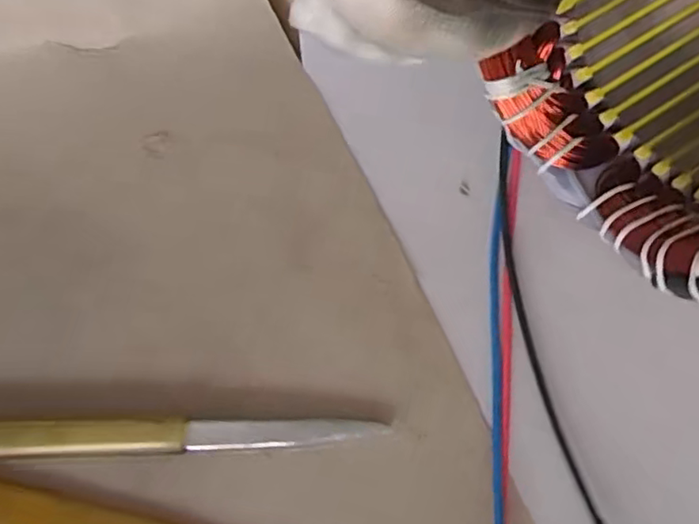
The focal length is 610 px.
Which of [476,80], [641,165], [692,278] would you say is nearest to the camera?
[692,278]

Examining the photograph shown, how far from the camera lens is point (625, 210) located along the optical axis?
208mm

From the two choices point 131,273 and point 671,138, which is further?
point 131,273

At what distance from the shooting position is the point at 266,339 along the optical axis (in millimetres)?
227

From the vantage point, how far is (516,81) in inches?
8.48

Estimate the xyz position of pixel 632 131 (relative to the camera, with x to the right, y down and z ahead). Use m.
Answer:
(0.103, -0.047, 0.217)

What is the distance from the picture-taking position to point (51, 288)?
0.236m

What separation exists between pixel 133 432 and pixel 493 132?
171mm

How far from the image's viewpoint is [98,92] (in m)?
0.260

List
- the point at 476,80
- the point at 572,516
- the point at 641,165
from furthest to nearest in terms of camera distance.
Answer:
the point at 476,80
the point at 641,165
the point at 572,516

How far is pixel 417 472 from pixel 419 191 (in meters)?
0.104

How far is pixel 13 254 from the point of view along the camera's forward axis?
0.793 ft

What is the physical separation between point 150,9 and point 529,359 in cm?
20.7

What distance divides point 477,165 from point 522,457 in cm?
11.1

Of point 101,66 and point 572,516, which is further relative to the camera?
point 101,66

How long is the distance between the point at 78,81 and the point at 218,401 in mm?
148

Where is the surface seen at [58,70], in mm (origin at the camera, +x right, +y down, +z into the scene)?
(-121, -80, 260)

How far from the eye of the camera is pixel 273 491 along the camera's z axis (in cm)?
21.0

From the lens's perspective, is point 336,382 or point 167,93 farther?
point 167,93

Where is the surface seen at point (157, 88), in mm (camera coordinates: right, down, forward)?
(-80, -73, 260)

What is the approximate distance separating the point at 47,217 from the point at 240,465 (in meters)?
0.123

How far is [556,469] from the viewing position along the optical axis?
0.669 ft

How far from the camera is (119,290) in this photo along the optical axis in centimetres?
23.3
